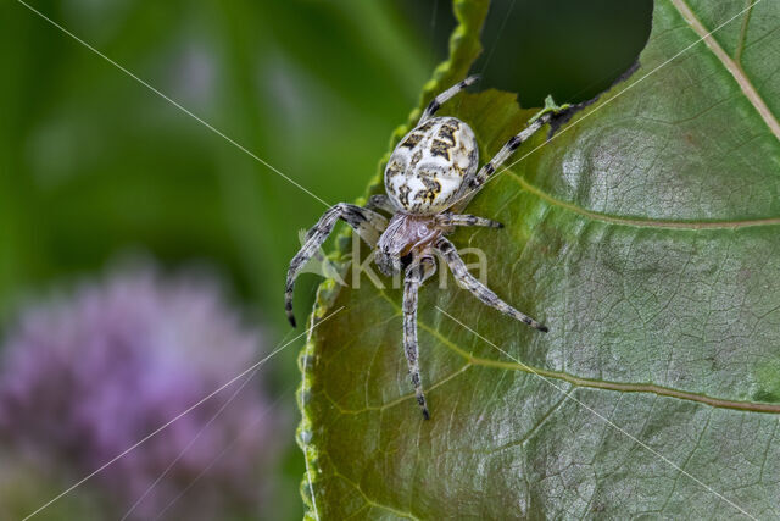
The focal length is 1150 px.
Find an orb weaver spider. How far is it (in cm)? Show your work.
Pixel: (424, 215)
Edge pixels: (417, 400), (475, 76)
Apparent size = sqrt((475 - 417)^2 + (400 - 76)^2) = 329 px
Physical size ≈ 2.3 cm
Distance = focal length * physical size / apparent size = 1150 * 2.3 / 329 = 8.0 cm
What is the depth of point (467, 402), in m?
0.067
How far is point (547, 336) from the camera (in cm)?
6.5
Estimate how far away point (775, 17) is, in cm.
6.3
